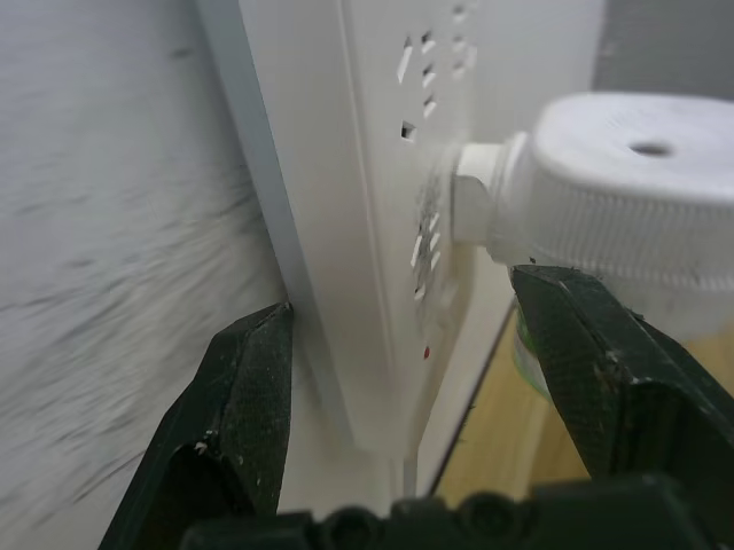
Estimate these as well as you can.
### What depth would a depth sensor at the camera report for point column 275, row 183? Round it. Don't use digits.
nine centimetres

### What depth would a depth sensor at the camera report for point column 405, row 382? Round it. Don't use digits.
twelve centimetres

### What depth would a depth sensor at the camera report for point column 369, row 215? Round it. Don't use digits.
nine centimetres

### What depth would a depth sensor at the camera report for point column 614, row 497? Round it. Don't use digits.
five centimetres

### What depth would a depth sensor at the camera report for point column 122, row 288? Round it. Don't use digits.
eight centimetres

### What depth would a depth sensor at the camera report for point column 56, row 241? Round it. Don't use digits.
seven centimetres

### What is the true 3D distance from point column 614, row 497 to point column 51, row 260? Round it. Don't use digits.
nine centimetres

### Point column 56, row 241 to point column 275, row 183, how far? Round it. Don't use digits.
four centimetres

